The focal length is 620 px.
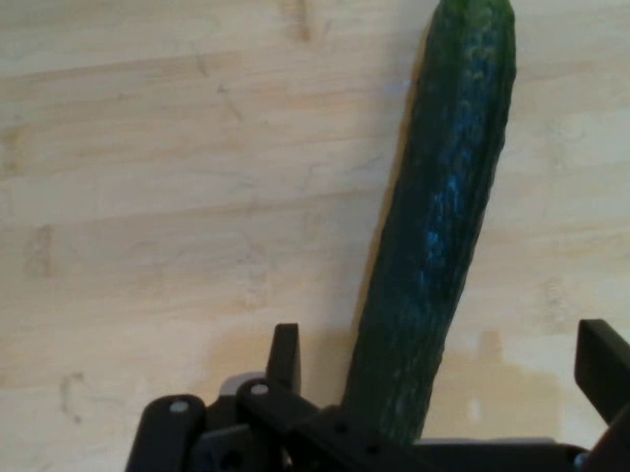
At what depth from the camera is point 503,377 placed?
0.274 meters

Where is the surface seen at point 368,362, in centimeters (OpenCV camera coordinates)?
(2.1, 5.0, 24.3)

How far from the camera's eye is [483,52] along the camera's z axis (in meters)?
0.246

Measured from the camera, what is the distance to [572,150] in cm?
28.2

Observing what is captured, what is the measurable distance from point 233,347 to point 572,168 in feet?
0.568

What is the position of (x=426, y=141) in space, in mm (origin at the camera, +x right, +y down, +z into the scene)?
(45, -38, 249)

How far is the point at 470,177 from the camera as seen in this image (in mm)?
243

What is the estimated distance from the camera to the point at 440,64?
0.253 m

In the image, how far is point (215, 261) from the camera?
0.287 meters

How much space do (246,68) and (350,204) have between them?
0.082 m

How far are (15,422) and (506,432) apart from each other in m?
0.218

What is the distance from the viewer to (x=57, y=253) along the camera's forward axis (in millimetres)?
293

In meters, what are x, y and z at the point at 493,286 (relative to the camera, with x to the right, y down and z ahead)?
(0.080, 0.023, 0.278)

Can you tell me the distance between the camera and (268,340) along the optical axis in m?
0.283

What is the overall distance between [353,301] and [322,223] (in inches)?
1.51

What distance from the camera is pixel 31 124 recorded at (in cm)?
30.3

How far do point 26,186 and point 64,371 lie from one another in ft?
0.293

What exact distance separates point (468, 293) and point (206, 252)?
12.1 cm
